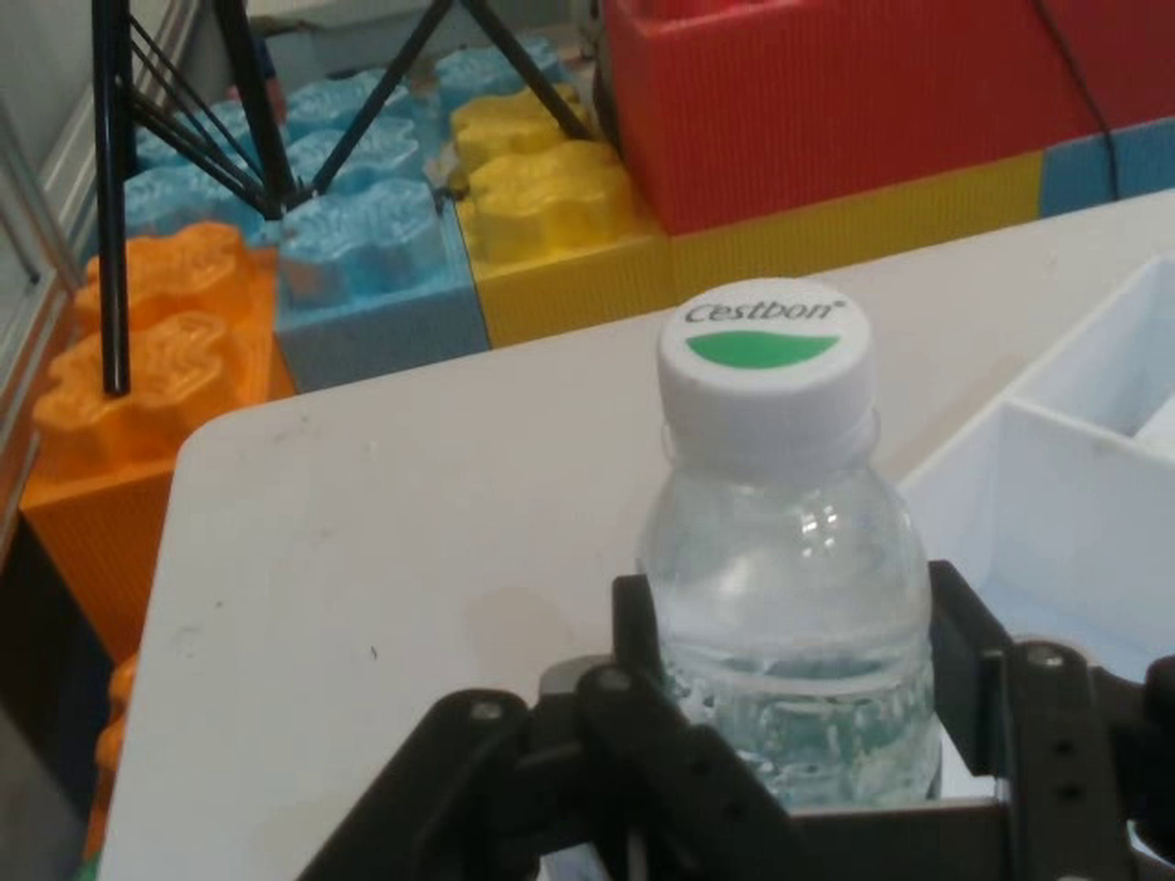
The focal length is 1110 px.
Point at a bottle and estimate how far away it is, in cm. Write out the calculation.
Position in the image: (781, 551)
Endpoints: (650, 582), (910, 523)
Size in the image = √((910 - 650)² + (582 - 523)²) = 267 px
Physical size ≈ 4.2 cm
Distance from the camera = focal length · physical size / size in the image = 1110 · 4.2 / 267 = 17.5 cm
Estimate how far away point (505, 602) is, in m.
0.407
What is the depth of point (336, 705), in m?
0.379
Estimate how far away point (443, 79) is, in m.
1.046
